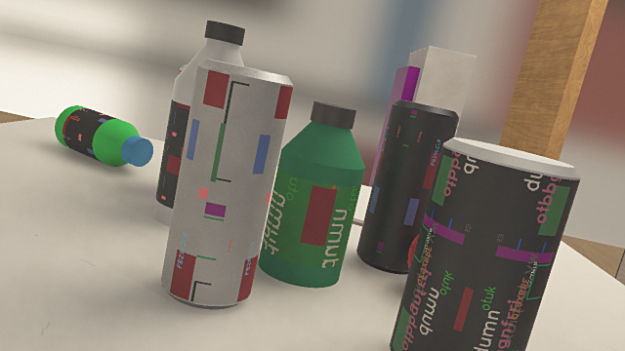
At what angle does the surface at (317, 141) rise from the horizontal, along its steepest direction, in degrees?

55°

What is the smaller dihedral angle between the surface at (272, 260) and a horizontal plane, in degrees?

90°

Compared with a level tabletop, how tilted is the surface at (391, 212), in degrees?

90°

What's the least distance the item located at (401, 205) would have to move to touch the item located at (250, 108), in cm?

12.3cm

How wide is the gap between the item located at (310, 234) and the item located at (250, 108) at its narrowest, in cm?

2.9cm

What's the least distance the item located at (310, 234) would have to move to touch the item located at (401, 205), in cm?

3.5cm

